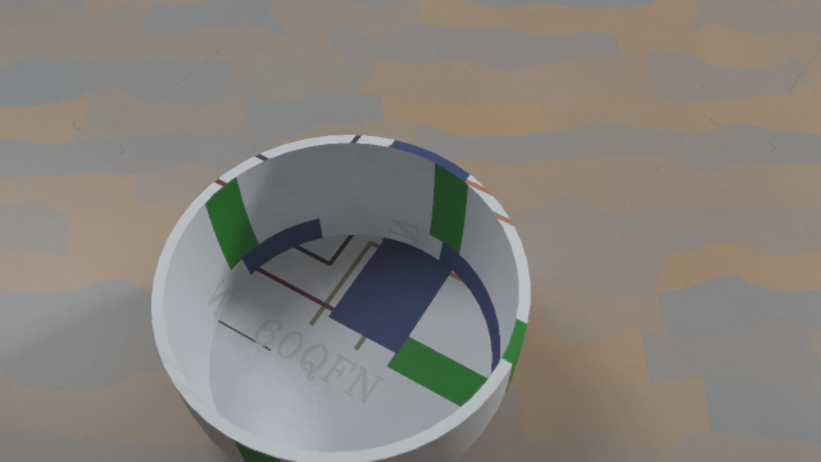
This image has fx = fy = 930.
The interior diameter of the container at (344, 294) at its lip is 4.3 inches.
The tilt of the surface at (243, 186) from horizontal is 90 degrees.
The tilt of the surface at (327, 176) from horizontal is 88 degrees.
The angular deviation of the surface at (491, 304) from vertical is 11 degrees.
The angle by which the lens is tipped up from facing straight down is 33 degrees.
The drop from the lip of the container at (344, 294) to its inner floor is 2.0 inches.
